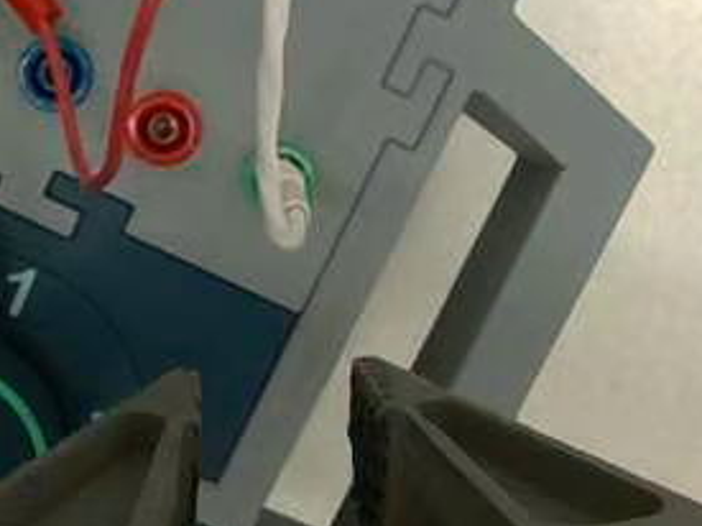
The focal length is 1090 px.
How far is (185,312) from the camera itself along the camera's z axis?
205 mm

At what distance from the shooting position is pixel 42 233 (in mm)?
199

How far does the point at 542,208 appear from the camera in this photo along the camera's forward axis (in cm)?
21.1

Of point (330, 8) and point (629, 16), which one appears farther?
point (629, 16)

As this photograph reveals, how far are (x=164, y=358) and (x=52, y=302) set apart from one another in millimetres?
24

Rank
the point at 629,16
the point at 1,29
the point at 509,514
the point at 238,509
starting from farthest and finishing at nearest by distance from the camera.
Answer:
1. the point at 629,16
2. the point at 238,509
3. the point at 1,29
4. the point at 509,514

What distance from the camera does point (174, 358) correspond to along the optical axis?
0.206 metres

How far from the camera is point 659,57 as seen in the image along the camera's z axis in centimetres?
29.9

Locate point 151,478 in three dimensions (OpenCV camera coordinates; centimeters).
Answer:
(-1.8, 2.0, 9.8)

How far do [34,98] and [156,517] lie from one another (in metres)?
0.120

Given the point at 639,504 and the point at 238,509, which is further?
the point at 238,509

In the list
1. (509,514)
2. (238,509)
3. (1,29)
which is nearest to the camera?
(509,514)

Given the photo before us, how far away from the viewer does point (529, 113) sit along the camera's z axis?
20.7 cm

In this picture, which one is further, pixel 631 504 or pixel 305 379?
pixel 305 379

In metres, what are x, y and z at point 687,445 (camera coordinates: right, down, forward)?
(0.092, 0.051, 0.319)

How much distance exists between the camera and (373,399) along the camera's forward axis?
4.95 inches

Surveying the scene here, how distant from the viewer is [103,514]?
0.090 meters

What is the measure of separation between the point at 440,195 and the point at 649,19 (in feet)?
0.235

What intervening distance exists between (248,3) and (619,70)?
5.30 inches

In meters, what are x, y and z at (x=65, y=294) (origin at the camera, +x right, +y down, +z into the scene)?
(-0.054, 0.006, 0.201)

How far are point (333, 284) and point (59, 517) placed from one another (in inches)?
4.78

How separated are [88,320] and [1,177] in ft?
0.104

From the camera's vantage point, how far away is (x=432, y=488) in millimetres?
107
